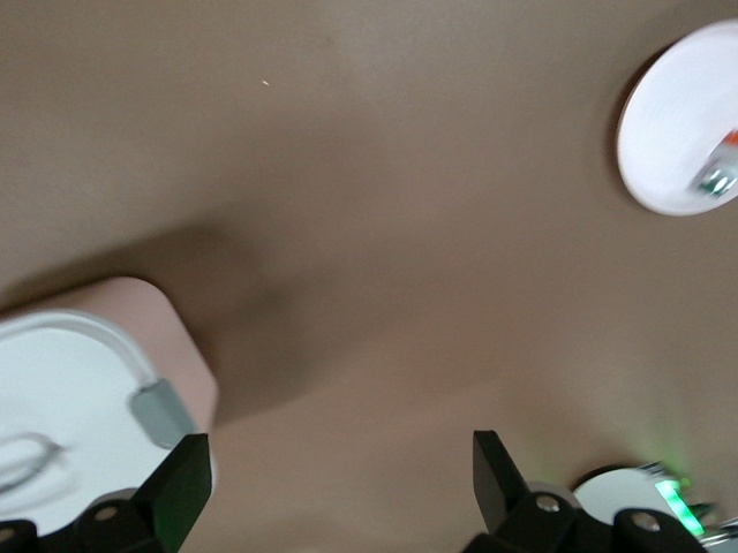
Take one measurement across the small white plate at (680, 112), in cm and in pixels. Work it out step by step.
Real size ≈ 17.6 cm
Edge pixels: (677, 43), (677, 214)
Apparent size = 214 - 43 = 171 px
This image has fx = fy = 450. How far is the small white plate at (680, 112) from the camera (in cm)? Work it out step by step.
Distance = focal length · real size / apparent size = 450 · 17.6 / 171 = 46.3 cm
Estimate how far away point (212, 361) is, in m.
0.538
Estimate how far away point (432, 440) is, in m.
0.614
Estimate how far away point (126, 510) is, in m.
0.105
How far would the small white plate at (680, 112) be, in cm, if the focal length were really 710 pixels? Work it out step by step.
Distance = focal length · real size / apparent size = 710 · 17.6 / 171 = 73.1 cm
